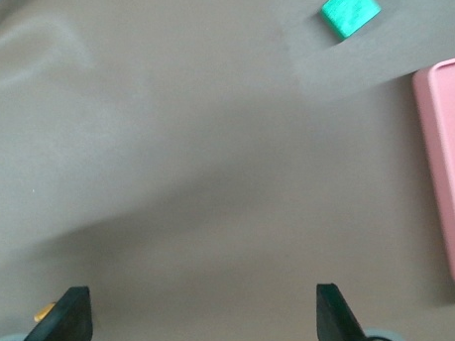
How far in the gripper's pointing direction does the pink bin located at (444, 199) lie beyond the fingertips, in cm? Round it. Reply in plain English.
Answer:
Only counting the approach direction, the pink bin located at (444, 199) is forward of the fingertip plane by 32cm.
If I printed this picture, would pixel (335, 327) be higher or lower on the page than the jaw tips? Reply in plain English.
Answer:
Pixel (335, 327) is lower in the picture.
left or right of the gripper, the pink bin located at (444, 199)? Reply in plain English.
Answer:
For alignment with the pink bin located at (444, 199), the direction of travel is right.
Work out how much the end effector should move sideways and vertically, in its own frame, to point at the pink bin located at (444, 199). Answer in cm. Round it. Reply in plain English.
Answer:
The sideways and vertical offset from the gripper's axis to the pink bin located at (444, 199) is 29cm to the right and 4cm down.
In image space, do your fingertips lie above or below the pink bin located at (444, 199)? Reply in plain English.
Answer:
In the photo, the fingertips are below the pink bin located at (444, 199).
